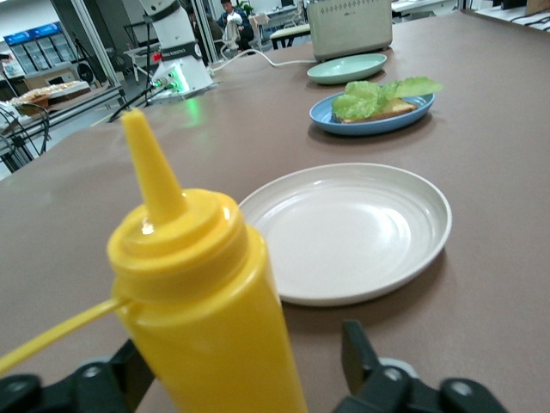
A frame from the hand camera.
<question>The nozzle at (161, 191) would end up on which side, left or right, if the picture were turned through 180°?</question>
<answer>right</answer>
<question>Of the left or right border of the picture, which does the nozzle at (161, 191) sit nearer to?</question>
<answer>left</answer>
